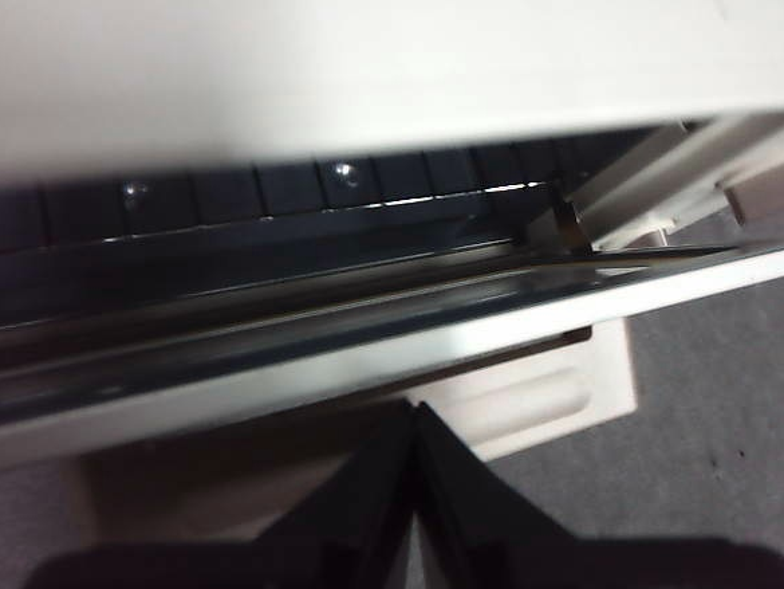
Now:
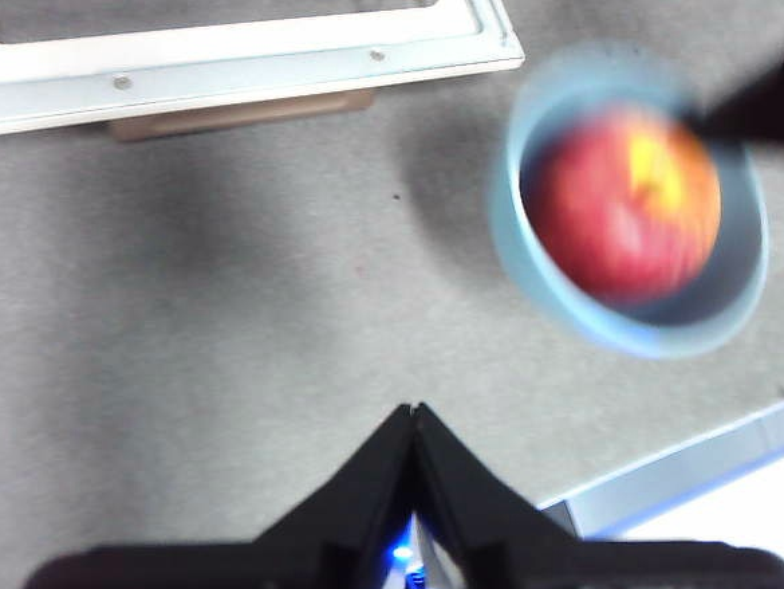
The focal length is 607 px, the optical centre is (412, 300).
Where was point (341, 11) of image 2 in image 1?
hidden
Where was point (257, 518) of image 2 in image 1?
out of view
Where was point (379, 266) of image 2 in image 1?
out of view
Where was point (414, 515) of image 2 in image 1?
on the gripper
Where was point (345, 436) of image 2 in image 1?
out of view
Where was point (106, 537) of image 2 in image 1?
out of view
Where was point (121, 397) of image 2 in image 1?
out of view
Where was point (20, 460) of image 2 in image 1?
out of view
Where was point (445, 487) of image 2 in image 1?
on the gripper
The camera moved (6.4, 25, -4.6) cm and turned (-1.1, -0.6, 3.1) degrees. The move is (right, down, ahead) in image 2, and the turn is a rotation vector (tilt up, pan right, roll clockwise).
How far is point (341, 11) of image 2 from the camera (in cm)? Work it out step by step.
Match in image 1: hidden, so can't triangulate
Depth ≈ 36.9 cm
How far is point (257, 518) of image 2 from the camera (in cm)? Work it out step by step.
Match in image 1: out of view, so can't triangulate
Depth ≈ 28.0 cm
